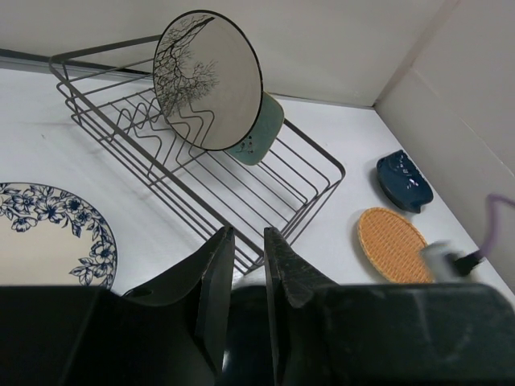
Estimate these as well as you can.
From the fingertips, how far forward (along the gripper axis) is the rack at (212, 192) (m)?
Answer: 0.259 m
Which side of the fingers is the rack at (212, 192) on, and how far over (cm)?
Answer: Left 7.4 cm
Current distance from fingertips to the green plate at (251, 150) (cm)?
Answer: 40.4 cm
